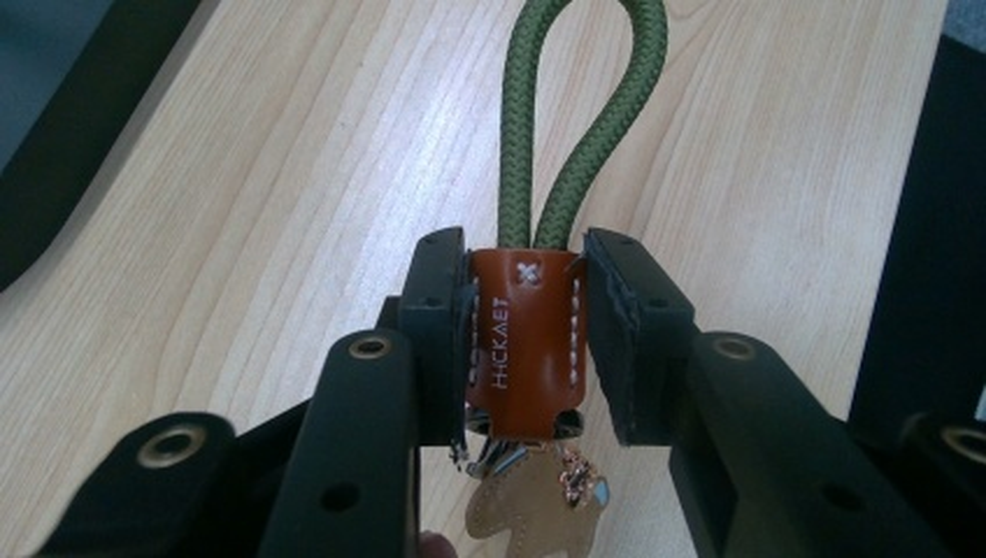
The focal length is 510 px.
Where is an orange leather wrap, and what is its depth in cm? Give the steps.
Position in the image: (524, 387)
Opposite edges: (526, 249), (526, 440)
Apparent size = 440 - 249 = 191 px
Actual size ~ 3.4 cm
Distance from the camera = focal length * actual size / apparent size = 510 * 3.4 / 191 = 9.1 cm
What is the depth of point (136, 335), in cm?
17.8
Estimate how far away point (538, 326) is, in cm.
9.1
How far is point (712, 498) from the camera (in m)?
0.068
